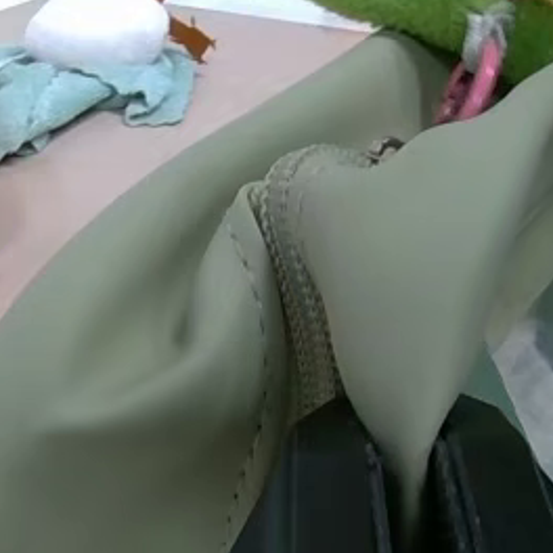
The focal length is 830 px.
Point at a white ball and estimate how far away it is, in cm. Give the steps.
Location: (89, 28)
Opposite edges: (26, 34), (168, 17)
Size in the image = sqrt((168 - 26)^2 + (34 - 17)^2) = 143 px
Actual size: about 9.4 cm
Depth = focal length * actual size / size in the image = 830 * 9.4 / 143 = 54.6 cm
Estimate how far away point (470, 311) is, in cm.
8.5
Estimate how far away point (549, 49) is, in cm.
15.6
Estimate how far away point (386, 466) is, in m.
0.081
